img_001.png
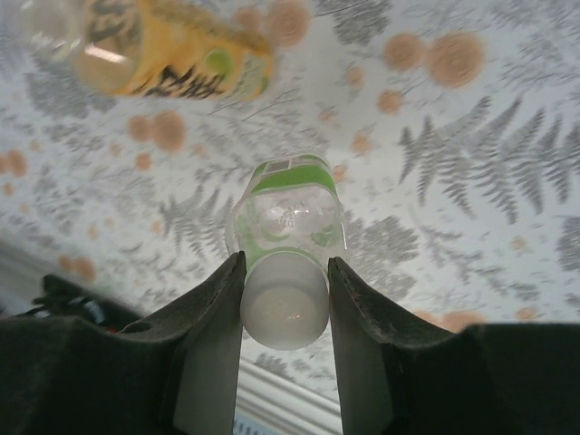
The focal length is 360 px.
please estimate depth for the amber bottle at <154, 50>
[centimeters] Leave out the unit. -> 19.0
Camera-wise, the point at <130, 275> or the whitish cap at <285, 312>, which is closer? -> whitish cap at <285, 312>
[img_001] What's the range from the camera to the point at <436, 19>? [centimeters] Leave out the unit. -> 27.5
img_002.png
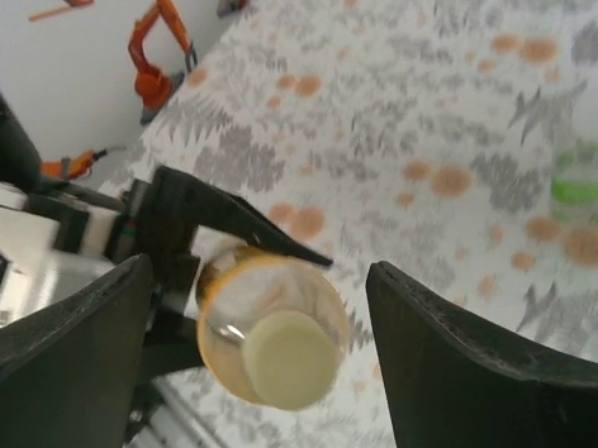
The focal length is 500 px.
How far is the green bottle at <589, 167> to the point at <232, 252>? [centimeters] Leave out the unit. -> 30.7
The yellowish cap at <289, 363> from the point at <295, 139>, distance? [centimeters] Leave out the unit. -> 54.1
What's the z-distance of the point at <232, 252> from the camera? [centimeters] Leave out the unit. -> 26.6
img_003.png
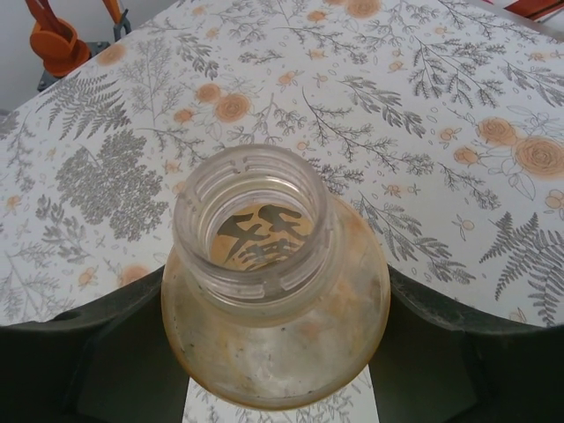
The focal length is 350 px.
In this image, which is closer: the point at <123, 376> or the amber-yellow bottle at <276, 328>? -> point at <123, 376>
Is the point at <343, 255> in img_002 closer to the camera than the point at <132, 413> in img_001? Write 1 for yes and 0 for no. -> 0
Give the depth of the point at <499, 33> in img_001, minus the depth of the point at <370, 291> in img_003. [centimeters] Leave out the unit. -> 16.1
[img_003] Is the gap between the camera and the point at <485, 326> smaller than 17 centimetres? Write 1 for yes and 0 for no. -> 1
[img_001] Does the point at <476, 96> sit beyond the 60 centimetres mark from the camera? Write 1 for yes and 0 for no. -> 0
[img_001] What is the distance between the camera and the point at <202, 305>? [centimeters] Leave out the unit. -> 9.0
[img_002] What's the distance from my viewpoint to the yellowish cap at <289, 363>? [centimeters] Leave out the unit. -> 16.4
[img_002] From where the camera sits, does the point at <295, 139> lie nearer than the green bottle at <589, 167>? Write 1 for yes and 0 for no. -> 0
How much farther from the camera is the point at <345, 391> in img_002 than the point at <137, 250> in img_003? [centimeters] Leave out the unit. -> 19.8
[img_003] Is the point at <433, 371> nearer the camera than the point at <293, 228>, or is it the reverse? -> point at <433, 371>
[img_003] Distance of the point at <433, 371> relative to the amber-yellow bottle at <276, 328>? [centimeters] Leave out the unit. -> 4.0
